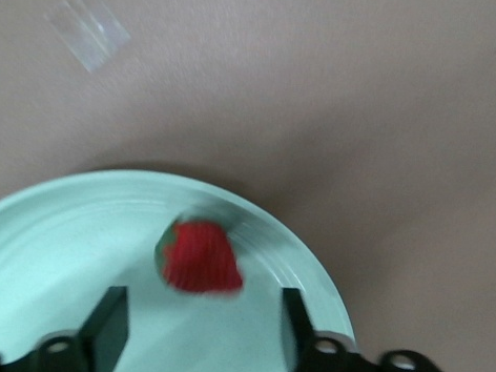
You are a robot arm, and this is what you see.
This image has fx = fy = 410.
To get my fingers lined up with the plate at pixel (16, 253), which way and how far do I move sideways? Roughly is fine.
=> 8 cm to the left
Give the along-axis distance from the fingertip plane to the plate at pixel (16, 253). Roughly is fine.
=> 1 cm
